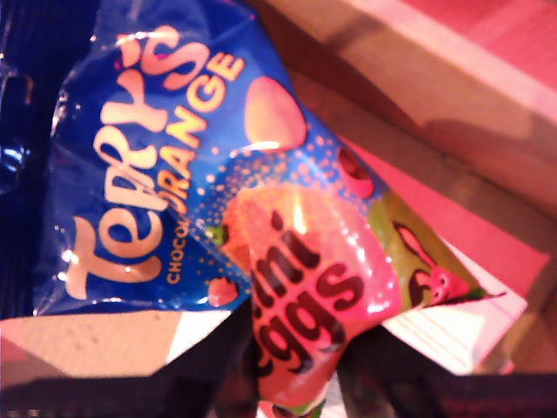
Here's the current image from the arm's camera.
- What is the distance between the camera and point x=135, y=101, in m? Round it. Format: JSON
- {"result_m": 0.10}
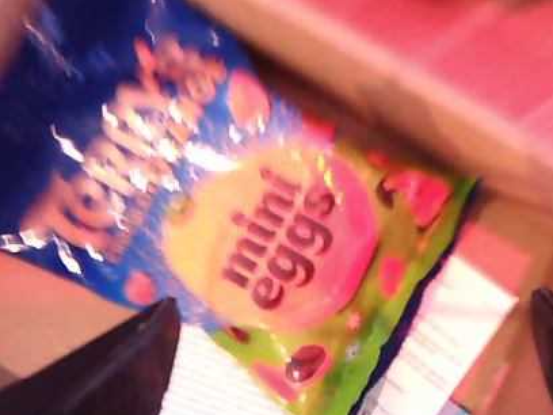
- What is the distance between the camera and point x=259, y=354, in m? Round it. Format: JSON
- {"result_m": 0.21}
